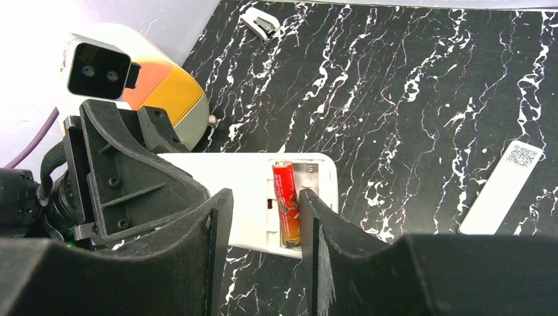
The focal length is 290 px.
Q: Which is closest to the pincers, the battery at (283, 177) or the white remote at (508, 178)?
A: The battery is the closer one.
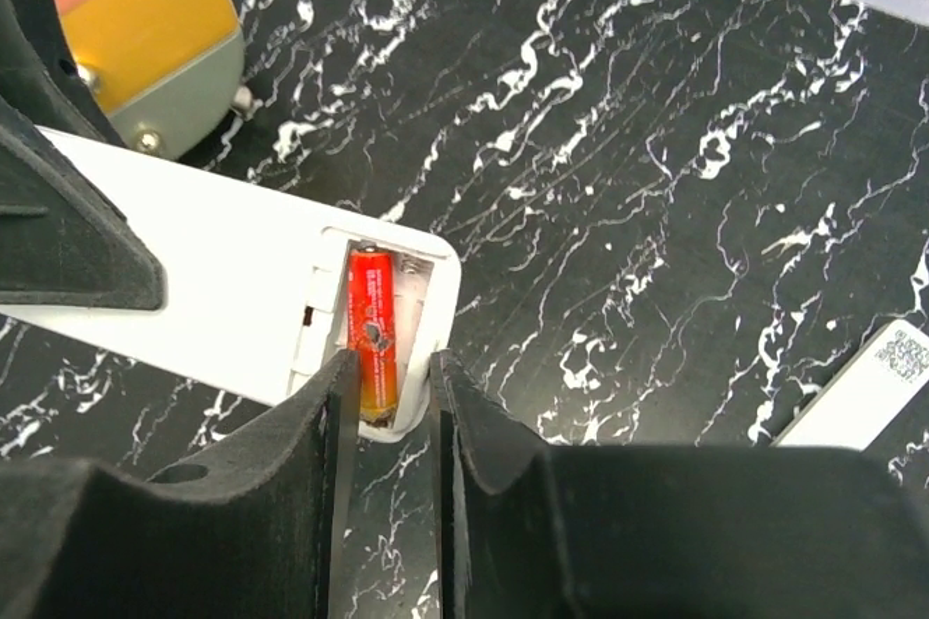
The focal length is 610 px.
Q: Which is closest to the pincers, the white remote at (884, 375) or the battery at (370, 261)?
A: The battery is the closer one.
